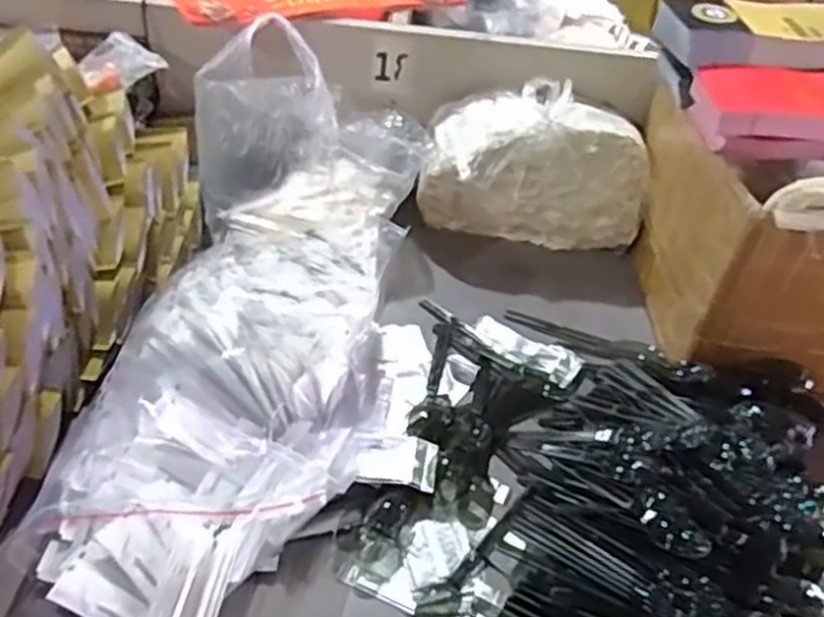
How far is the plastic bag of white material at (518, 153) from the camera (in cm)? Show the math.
Edge pixels: (419, 176), (649, 175)
Actual size: about 26.9 cm
Size in pixels = sqrt((649 - 419)^2 + (176 - 175)^2) = 230 px
Focal length: about 780 px
Depth = focal length * actual size / size in pixels = 780 * 26.9 / 230 = 91.2 cm
